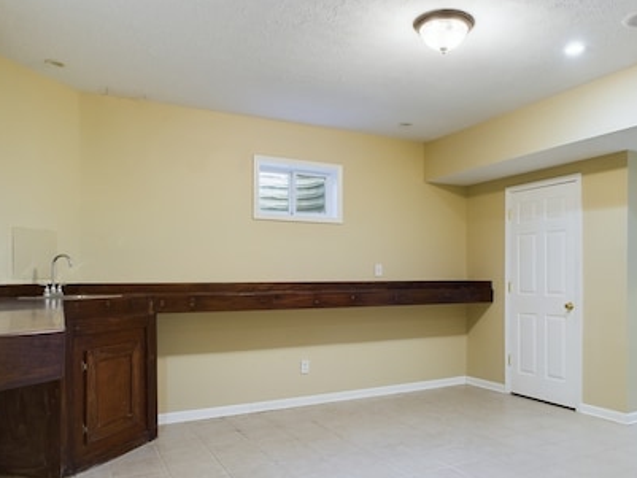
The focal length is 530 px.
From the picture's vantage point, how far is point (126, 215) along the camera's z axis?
4422 mm

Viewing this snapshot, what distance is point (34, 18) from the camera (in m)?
3.22

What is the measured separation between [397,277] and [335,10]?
3005 millimetres

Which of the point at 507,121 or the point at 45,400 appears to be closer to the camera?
the point at 45,400

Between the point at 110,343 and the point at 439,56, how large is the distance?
279 cm

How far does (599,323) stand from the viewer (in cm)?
410

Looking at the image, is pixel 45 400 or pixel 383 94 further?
pixel 383 94

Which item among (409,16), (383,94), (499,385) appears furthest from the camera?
(499,385)

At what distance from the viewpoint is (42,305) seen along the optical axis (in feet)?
9.24

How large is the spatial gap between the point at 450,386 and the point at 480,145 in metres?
2.52

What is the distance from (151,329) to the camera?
3907 millimetres

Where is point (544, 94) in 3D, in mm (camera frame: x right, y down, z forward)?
(1714, -1092, 3934)

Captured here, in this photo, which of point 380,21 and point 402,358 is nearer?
point 380,21

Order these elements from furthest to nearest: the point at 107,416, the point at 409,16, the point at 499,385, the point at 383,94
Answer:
the point at 499,385 → the point at 383,94 → the point at 107,416 → the point at 409,16

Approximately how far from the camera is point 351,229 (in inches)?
204

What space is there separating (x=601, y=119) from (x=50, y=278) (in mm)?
4037

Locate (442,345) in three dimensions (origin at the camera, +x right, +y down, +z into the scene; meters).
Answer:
(1.33, 1.14, 5.47)

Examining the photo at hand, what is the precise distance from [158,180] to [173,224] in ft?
1.22

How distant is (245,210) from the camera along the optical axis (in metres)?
4.78

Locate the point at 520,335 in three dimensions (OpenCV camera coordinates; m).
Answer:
(1.98, 0.95, 4.91)

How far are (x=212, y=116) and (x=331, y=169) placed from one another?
1.15 m

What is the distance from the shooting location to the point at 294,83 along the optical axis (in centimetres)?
398

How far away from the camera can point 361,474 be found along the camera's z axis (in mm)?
3042
